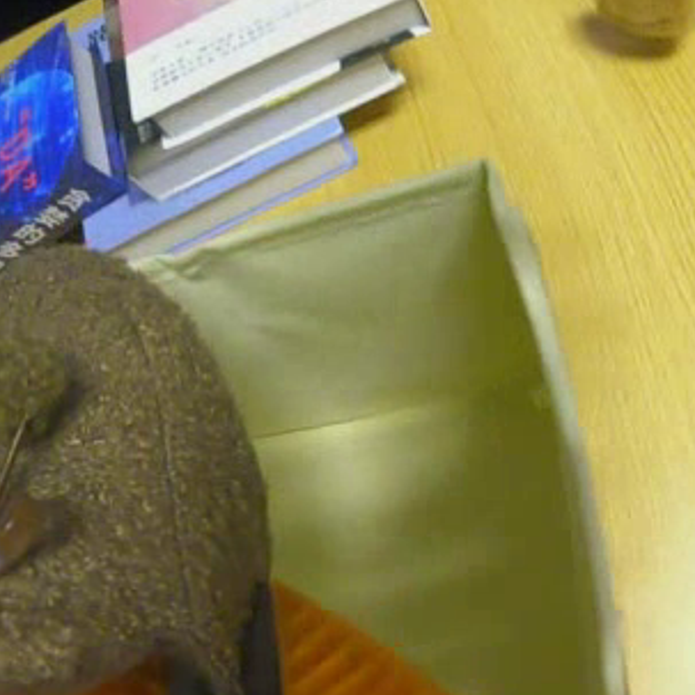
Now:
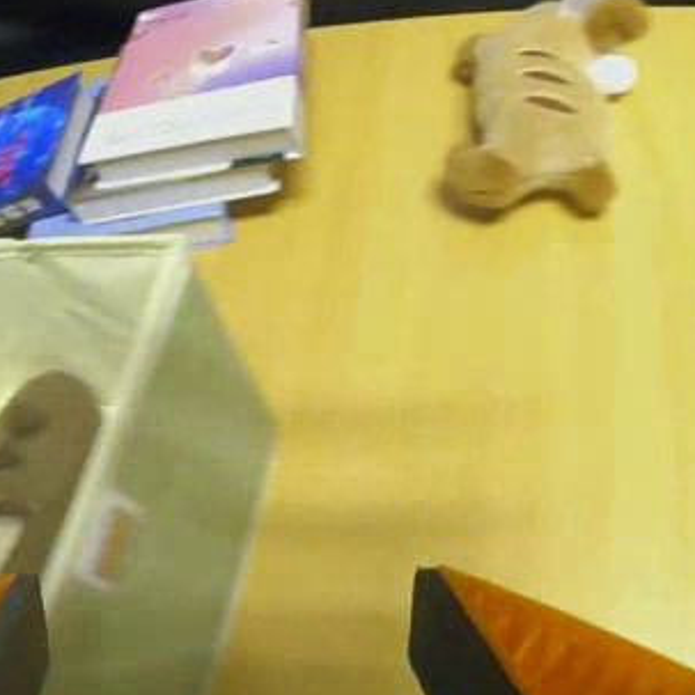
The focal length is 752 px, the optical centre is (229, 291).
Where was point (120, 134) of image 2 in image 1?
[171, 69]
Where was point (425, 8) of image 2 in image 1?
out of view
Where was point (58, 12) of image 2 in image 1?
out of view
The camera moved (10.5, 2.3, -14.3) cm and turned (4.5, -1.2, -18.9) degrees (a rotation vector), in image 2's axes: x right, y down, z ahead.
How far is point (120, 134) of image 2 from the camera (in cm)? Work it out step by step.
Match in image 1: (171, 69)
Lens distortion: too large to triangulate
Estimated depth ~ 52.8 cm
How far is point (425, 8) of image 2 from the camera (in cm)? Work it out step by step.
Match in image 1: out of view, so can't triangulate
Estimated depth ~ 74.9 cm
